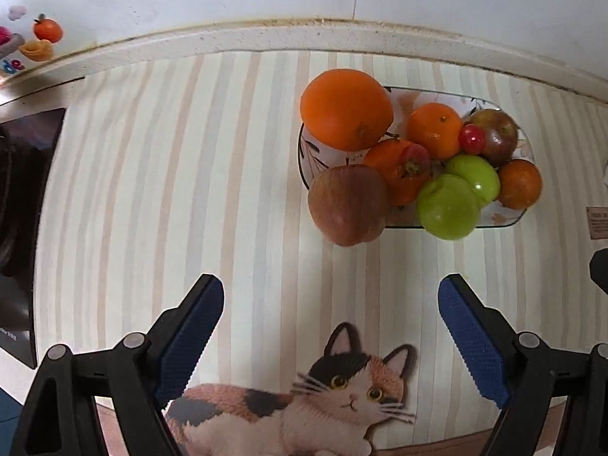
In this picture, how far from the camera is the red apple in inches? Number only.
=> 8.8
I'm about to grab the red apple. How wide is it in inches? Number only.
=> 2.5
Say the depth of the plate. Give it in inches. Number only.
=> 12.4
